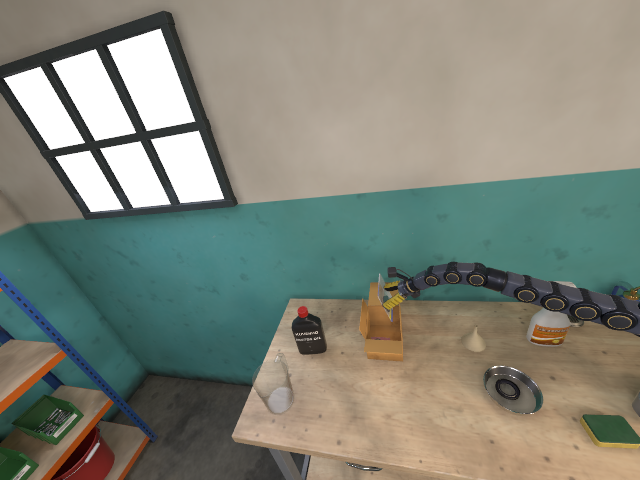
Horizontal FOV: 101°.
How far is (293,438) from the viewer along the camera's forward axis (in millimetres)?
830

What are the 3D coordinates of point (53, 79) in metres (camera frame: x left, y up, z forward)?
(1.016, 0.612, 1.008)

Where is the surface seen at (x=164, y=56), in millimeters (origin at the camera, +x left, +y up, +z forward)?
(533, 629, 907)

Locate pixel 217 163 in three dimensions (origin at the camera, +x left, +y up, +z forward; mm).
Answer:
(407, 303, 1049)

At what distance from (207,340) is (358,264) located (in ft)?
4.061

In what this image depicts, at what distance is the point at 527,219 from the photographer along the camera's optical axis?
95.1 centimetres

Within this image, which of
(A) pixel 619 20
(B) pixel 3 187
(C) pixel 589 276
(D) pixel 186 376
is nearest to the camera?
(A) pixel 619 20

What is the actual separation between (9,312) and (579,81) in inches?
104.62

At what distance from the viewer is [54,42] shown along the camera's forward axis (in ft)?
3.184

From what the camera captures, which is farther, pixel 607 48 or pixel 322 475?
pixel 322 475

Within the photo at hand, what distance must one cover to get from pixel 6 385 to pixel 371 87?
6.345 feet

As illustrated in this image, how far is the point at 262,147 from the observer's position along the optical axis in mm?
1014

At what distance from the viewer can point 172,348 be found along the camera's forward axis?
193.6 centimetres

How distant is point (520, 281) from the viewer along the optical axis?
25.65 inches

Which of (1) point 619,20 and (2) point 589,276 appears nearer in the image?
(1) point 619,20

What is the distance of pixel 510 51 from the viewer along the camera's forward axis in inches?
28.70

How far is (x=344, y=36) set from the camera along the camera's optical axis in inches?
30.98

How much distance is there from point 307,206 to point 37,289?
1.740 meters

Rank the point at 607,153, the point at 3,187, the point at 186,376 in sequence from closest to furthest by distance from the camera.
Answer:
the point at 607,153
the point at 3,187
the point at 186,376

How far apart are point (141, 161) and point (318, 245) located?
84.9cm

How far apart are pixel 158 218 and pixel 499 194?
4.855 ft

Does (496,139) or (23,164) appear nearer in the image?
(496,139)

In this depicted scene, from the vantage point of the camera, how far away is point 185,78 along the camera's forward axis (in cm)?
90.8
